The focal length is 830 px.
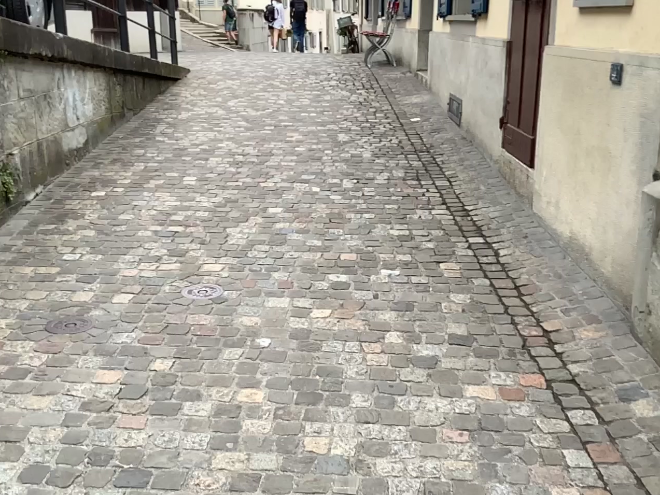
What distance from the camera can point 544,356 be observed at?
318 centimetres

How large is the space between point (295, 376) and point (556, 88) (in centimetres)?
232

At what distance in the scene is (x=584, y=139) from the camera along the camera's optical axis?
12.8ft

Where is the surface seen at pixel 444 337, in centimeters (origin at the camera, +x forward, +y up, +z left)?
(336, -37, -47)

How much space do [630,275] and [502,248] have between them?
115 centimetres

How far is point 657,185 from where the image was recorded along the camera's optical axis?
2.96 meters

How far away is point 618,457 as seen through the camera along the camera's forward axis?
250 centimetres

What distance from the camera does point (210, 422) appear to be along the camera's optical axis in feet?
8.79

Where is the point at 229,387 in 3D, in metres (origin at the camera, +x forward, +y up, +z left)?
(2.91, -0.50, 0.35)

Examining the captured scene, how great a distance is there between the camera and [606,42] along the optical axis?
3655 millimetres

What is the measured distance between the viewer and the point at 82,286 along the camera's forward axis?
12.5 feet

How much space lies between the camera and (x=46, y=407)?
275cm

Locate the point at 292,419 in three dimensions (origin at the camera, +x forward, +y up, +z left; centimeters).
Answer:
(271, -57, 12)

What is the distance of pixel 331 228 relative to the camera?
4730 millimetres

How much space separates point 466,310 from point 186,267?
4.57 ft
